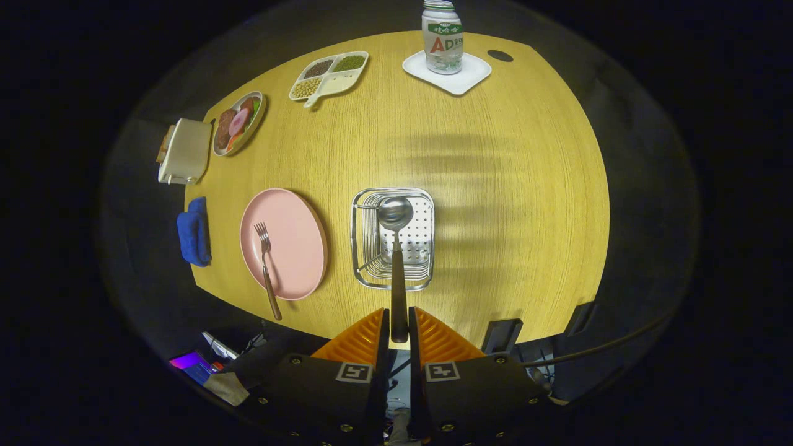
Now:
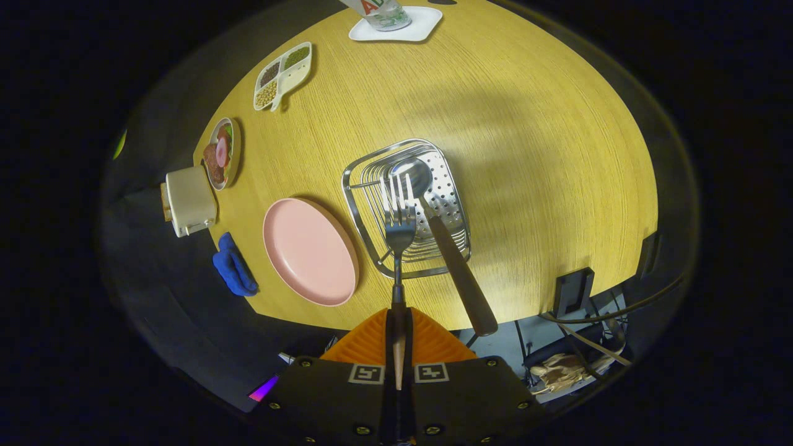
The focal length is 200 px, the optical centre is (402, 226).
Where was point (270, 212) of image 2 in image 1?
[261, 195]
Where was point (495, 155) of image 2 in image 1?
[469, 212]
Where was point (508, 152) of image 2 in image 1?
[480, 213]
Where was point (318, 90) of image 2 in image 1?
[352, 105]
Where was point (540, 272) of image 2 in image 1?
[479, 314]
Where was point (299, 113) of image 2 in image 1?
[326, 118]
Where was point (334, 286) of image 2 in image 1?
[294, 281]
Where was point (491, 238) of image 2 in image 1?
[441, 276]
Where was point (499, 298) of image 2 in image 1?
hidden
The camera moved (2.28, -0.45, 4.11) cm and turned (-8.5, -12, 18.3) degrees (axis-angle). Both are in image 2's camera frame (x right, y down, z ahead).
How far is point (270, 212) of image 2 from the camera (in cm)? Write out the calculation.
Same point in image 1: (261, 195)
Lens distortion: too large to triangulate
Depth by eye ≈ 27.9 cm
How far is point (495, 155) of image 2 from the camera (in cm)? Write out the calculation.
Same point in image 1: (469, 212)
Lens distortion: too large to triangulate
Depth by eye ≈ 18.3 cm
